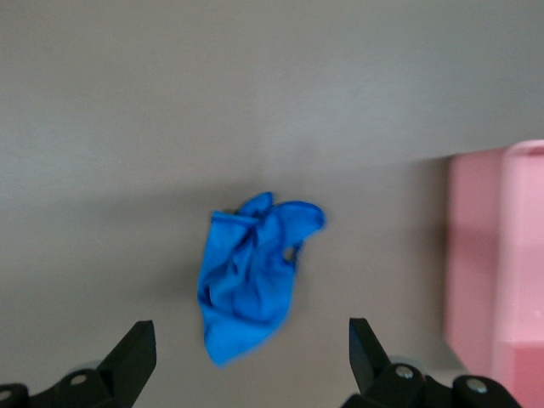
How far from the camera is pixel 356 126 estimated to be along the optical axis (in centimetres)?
33.2

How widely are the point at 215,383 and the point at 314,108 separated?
32.6 centimetres

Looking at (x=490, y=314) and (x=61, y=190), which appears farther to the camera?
(x=61, y=190)

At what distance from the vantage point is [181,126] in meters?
0.332

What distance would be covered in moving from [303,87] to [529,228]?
0.280m

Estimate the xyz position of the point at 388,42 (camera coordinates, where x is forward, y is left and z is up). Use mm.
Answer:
(319, -112, 160)

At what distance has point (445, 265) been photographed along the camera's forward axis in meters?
0.353

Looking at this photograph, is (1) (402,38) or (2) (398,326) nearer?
(1) (402,38)

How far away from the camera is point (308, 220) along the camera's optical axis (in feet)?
1.098

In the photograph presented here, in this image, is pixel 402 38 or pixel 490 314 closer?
pixel 490 314

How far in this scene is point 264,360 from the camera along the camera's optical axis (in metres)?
0.374

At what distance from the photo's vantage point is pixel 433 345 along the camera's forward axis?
368 millimetres

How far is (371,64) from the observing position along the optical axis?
32.2cm

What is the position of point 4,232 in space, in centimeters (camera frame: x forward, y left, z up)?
(34.9, 28.9, -2.9)

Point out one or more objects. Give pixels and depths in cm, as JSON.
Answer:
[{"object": "rag", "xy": [253, 279], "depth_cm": 32.4}]

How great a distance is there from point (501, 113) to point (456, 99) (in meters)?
0.050

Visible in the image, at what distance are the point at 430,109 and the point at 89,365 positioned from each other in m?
0.461

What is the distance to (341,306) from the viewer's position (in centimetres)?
36.3
